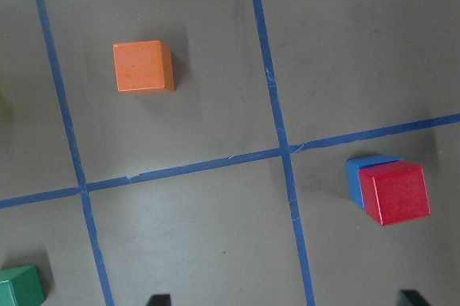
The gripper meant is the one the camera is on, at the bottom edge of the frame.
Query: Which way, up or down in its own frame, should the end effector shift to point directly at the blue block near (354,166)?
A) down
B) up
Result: B) up
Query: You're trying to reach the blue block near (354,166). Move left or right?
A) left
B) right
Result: B) right
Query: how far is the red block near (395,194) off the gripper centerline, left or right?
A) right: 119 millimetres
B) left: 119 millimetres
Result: A) right: 119 millimetres
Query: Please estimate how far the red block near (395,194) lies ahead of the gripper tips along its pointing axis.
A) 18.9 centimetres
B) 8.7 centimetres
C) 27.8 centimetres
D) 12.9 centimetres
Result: A) 18.9 centimetres
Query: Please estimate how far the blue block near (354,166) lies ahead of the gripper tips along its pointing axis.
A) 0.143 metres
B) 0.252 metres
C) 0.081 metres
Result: B) 0.252 metres
